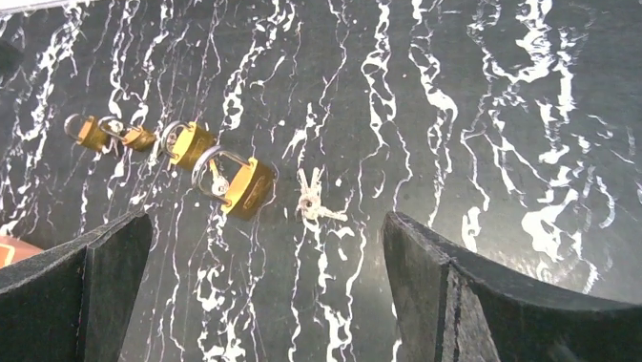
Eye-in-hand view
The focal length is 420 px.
Query: how much to nudge the hand left or right for the smaller padlock at column 190, row 142
A rough figure will do.
Result: About 3 inches to the left.
Query: What is the projected distance from the fingertips to the largest padlock at column 241, row 186 along the approach direction? A rough figure will do.
Result: The largest padlock at column 241, row 186: 6 inches.
Query: Project the fingertip-to-smaller padlock at column 190, row 142 vector onto the approach axis: how long is it? A rough figure will do.
Result: Around 8 inches to go.
